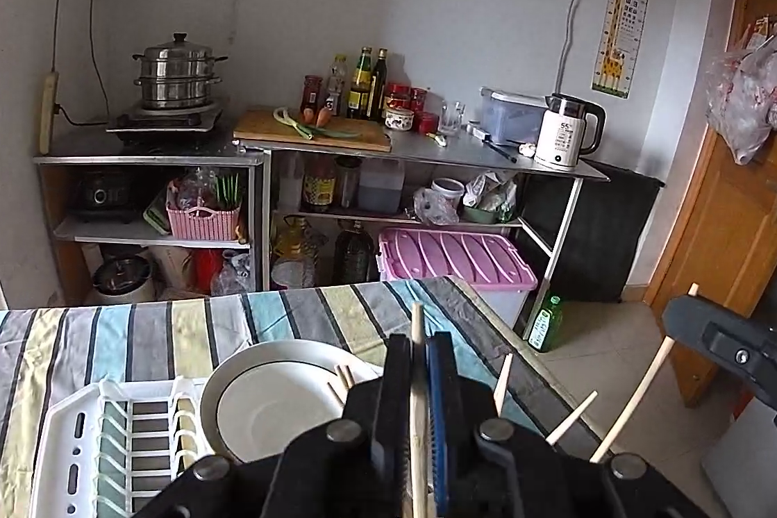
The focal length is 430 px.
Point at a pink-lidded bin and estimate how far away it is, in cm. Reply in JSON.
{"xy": [458, 255], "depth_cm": 153.9}
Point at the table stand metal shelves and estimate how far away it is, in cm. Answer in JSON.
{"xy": [423, 153], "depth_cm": 123.9}
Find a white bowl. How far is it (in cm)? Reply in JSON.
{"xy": [278, 400], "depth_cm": 33.2}
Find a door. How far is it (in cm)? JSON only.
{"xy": [769, 153], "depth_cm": 116.2}
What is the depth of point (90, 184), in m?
1.054
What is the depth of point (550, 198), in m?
1.638
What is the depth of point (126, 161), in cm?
93.6
